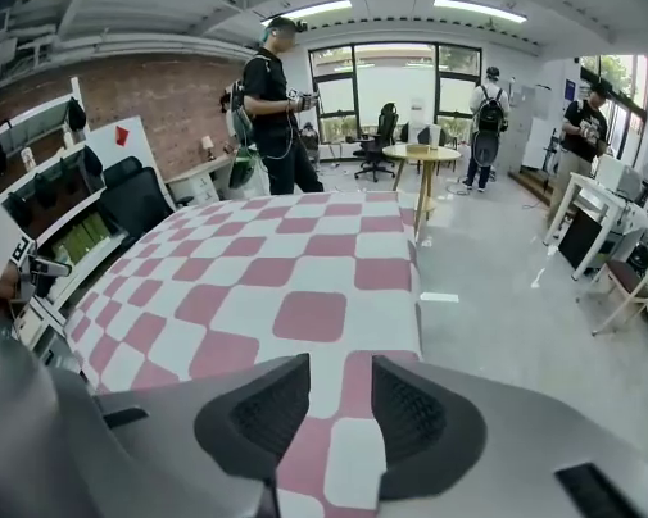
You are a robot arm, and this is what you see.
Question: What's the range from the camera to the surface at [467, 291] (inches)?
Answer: 43.7

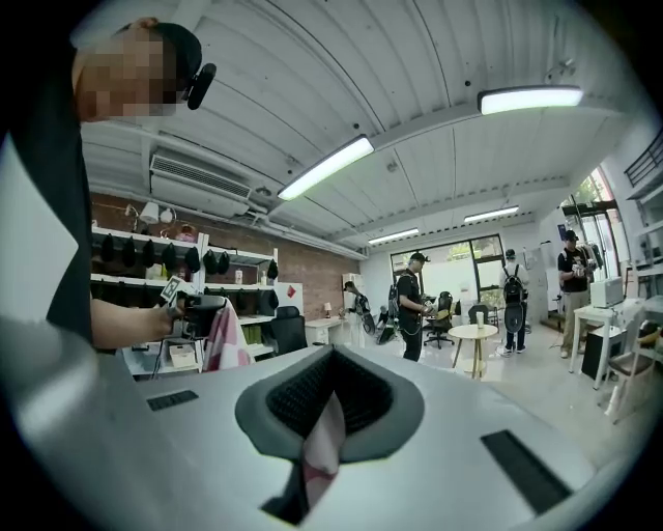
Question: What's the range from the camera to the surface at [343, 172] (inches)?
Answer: 78.0

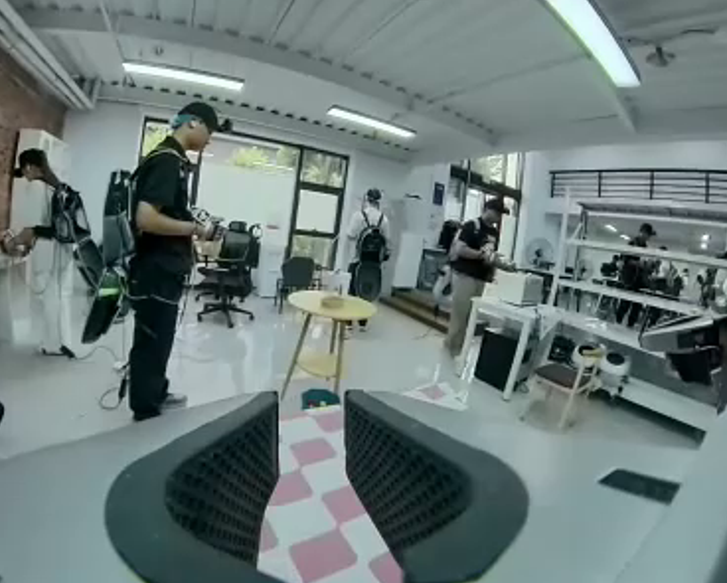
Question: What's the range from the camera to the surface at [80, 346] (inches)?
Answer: 72.4

